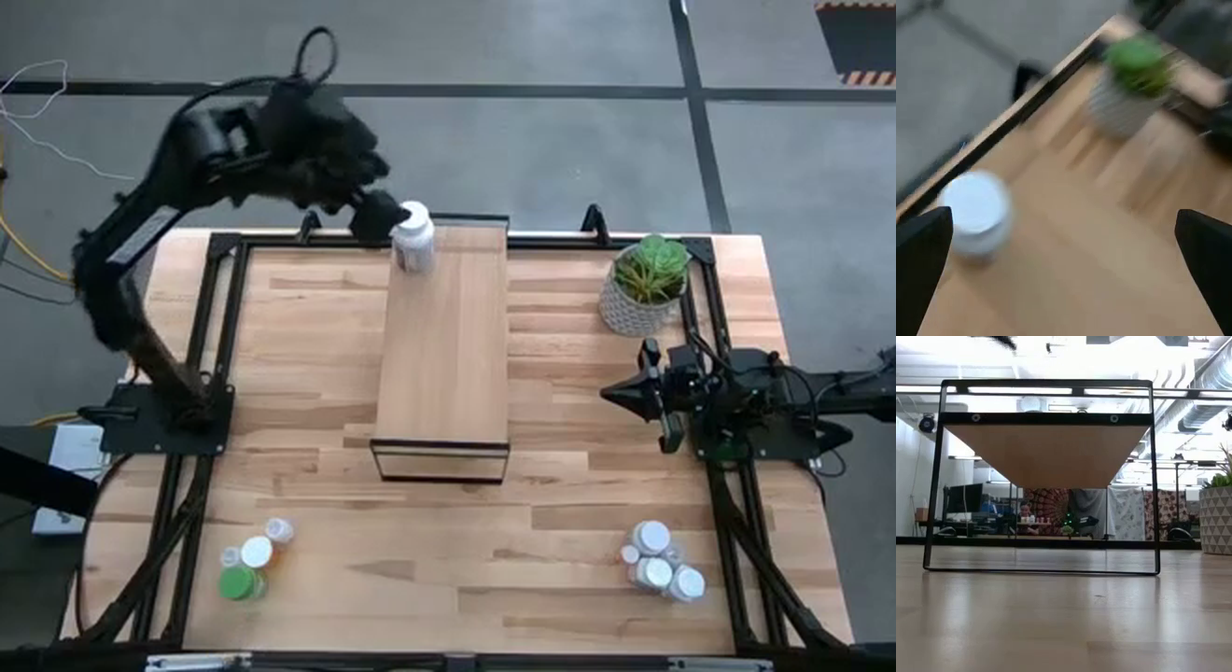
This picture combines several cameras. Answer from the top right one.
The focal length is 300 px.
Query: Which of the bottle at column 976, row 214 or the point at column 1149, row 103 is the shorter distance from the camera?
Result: Going with the bottle at column 976, row 214.
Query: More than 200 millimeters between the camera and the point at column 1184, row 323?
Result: Yep.
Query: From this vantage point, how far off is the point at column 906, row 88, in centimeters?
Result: 154.5 centimeters.
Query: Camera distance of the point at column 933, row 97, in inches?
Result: I'd say 61.3 inches.
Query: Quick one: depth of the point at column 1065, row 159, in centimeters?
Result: Approximately 58.7 centimeters.
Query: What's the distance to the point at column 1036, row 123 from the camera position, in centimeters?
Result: Somewhere near 60.7 centimeters.
